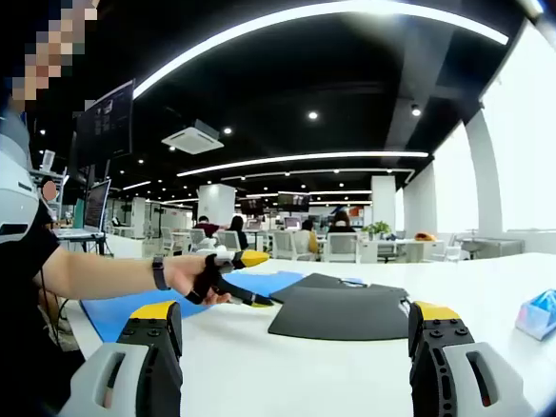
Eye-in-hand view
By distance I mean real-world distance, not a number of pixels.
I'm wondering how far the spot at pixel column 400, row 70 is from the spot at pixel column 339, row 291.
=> 297cm
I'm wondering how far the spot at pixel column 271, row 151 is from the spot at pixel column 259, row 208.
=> 157cm
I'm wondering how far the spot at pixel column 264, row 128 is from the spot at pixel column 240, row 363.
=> 409cm
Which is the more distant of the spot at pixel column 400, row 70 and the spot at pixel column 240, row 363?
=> the spot at pixel column 400, row 70
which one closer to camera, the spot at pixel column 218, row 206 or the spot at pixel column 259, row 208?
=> the spot at pixel column 259, row 208
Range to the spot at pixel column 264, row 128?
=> 386cm
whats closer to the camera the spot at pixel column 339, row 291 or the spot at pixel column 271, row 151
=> the spot at pixel column 339, row 291
